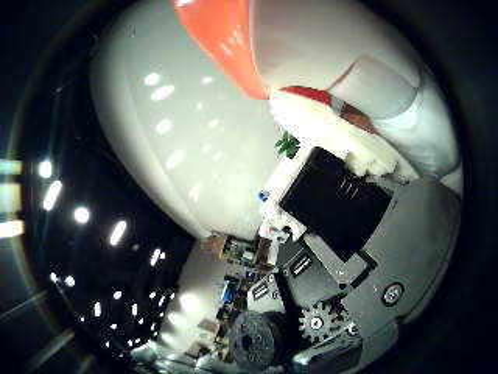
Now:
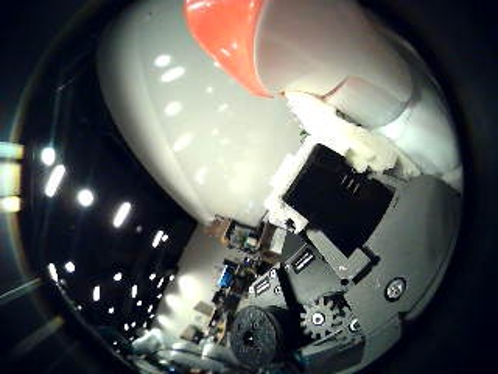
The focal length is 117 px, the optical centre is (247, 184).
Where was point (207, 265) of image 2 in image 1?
[208, 282]
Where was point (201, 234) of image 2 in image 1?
[199, 250]
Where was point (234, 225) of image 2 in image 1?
[230, 239]
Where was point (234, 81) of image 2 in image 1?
[218, 98]
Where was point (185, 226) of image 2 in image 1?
[183, 243]
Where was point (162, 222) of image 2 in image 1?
[159, 239]
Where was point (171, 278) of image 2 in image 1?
[172, 296]
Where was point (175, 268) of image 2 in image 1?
[175, 286]
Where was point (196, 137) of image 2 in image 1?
[188, 154]
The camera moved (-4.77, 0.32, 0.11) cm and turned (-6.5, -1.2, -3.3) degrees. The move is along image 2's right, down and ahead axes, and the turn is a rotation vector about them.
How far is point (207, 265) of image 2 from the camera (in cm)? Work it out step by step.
In image 1: (208, 282)
Lens distortion: too large to triangulate
Depth by eye ≈ 498.1 cm
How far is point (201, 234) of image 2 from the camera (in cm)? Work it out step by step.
In image 1: (199, 250)
Lens distortion: too large to triangulate
Depth by eye ≈ 605.4 cm
